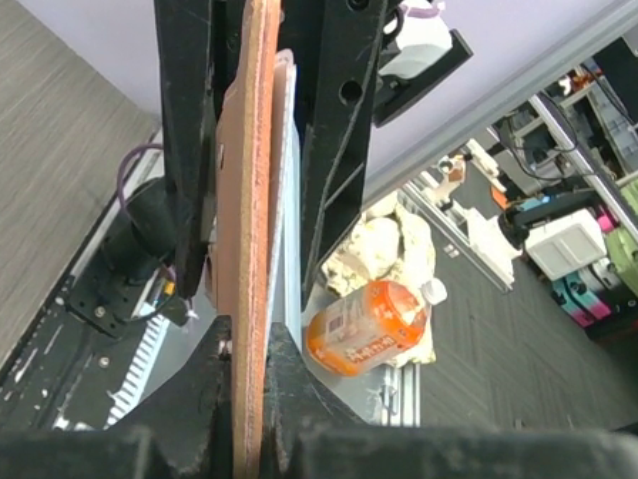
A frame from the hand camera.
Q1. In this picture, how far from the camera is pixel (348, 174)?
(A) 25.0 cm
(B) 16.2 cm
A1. (A) 25.0 cm

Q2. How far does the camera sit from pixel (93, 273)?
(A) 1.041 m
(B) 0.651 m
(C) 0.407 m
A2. (B) 0.651 m

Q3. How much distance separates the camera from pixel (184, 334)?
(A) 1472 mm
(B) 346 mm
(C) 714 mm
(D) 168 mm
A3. (C) 714 mm

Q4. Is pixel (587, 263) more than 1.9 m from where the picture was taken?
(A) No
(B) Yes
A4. (B) Yes

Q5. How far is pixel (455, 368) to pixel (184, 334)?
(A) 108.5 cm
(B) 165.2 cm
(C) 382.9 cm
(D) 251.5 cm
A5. (D) 251.5 cm

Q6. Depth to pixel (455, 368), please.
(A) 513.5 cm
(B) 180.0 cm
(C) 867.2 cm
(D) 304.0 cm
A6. (D) 304.0 cm

